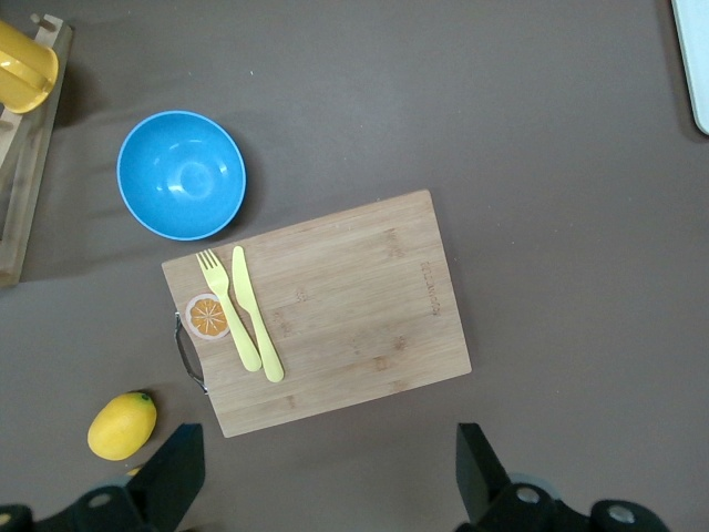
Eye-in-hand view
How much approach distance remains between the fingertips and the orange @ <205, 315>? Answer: 34.9 cm
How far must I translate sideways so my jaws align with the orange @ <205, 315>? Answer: left by 17.3 cm
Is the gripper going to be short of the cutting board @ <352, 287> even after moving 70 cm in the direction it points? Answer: no
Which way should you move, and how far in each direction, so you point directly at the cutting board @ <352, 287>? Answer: right by 0.3 cm, then up by 1.1 cm
